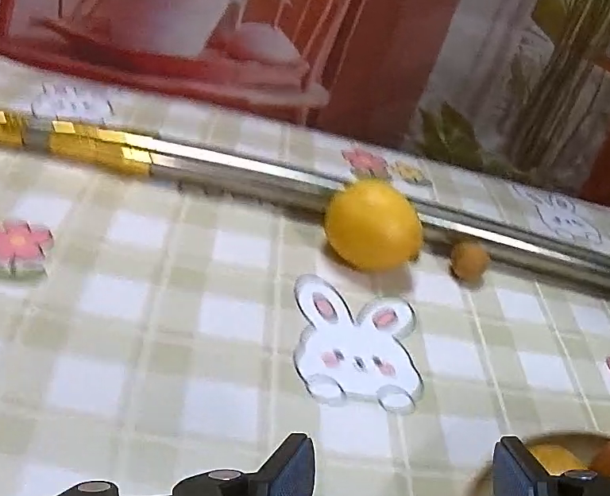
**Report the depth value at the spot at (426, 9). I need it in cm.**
64.8 centimetres

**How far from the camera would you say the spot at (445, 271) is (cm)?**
40.2 centimetres

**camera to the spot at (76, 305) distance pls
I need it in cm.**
29.1 centimetres

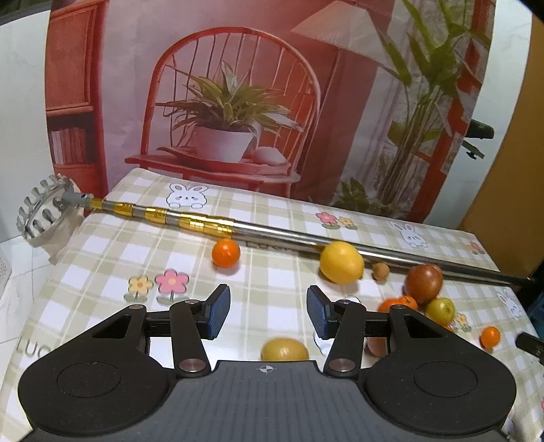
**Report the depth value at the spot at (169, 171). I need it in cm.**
61.1 centimetres

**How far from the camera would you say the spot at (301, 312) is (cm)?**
28.6 centimetres

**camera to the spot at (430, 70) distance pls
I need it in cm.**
46.3 centimetres

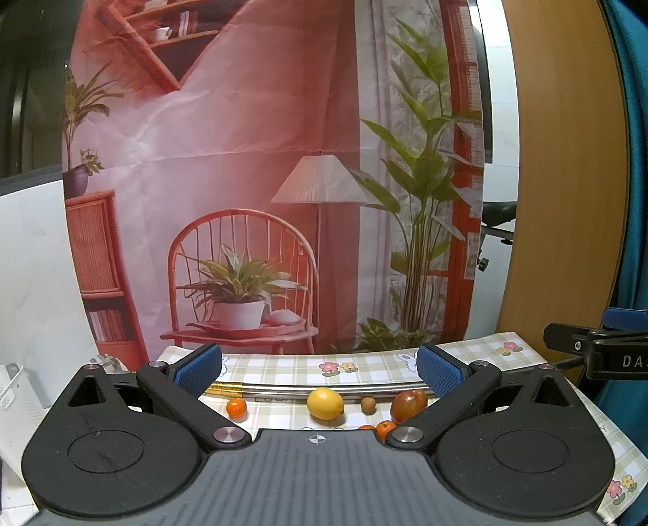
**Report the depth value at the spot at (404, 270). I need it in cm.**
81.9 centimetres

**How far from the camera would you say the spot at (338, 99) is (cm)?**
65.8 centimetres

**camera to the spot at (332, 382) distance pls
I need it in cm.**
56.8 centimetres

